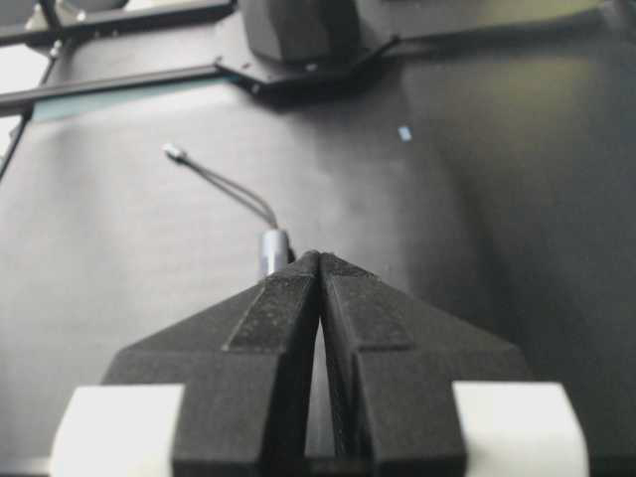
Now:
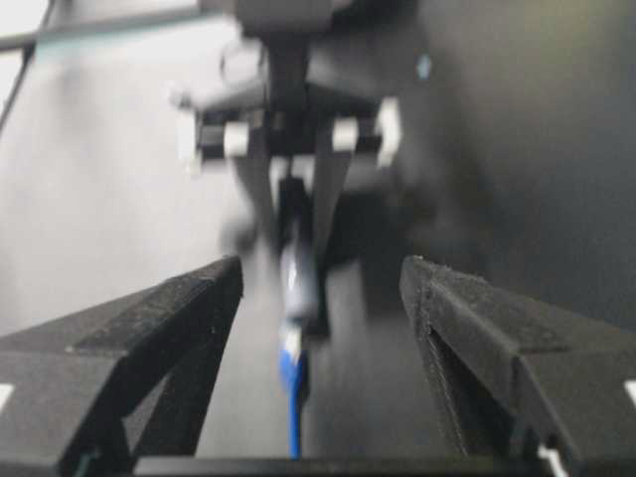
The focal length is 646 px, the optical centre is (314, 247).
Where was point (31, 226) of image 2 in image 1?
[26, 278]
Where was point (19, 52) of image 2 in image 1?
[18, 110]
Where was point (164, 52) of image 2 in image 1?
[159, 112]
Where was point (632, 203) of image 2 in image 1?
[602, 263]
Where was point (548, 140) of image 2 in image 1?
[523, 202]
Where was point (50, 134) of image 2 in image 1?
[47, 189]
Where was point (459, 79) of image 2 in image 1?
[440, 142]
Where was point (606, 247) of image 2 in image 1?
[578, 305]
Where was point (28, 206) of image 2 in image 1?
[23, 259]
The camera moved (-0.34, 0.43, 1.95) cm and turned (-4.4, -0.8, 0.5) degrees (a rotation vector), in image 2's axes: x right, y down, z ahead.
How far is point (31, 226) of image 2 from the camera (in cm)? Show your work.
In image 1: (26, 278)
Lens distortion: small
With the camera's turn undone = (26, 278) rotated by (4.4, 0.8, -0.5) degrees = (37, 231)
Disparity in x = 37 - 31 = 6 px, too small to triangulate
Depth ~ 50.2 cm
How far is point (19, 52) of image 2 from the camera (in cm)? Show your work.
In image 1: (18, 110)
Lens distortion: small
With the camera's turn undone = (18, 110) rotated by (4.4, 0.8, -0.5) degrees = (22, 61)
Disparity in y = 61 - 52 = 9 px, too small to triangulate
Depth ~ 66.6 cm
